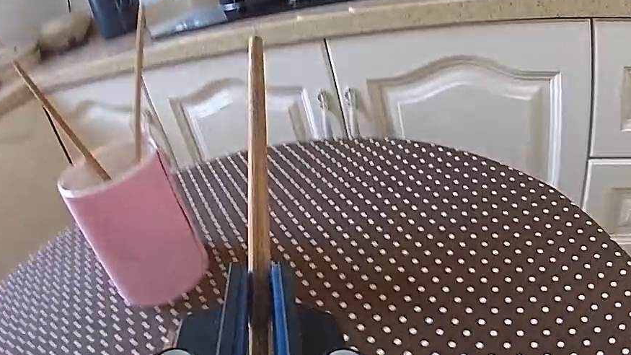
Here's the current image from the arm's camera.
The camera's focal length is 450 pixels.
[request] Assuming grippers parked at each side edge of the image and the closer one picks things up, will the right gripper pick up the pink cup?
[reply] no
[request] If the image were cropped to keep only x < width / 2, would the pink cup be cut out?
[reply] no
